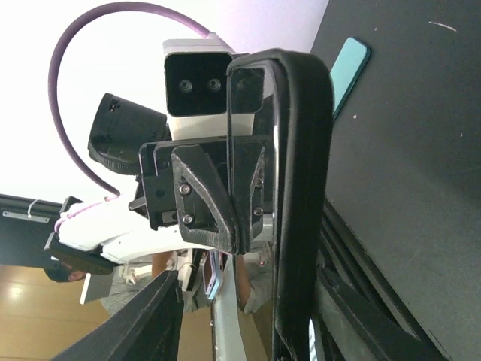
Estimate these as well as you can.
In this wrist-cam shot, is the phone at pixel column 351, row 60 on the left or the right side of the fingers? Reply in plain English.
In the photo, the phone at pixel column 351, row 60 is found to the right of the gripper.
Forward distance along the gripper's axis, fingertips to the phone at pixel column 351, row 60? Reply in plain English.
Along the gripper's pointing direction, the phone at pixel column 351, row 60 lies ahead of the fingertips by 36.5 centimeters.
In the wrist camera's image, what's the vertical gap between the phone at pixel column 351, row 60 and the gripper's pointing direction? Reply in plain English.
The up/down offset of the phone at pixel column 351, row 60 from the tool axis, in the end effector's frame, is 4.6 centimeters up.
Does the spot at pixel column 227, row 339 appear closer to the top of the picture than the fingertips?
No.
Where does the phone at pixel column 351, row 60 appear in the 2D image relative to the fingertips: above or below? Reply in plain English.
In the 2D image, the phone at pixel column 351, row 60 is above the fingertips.
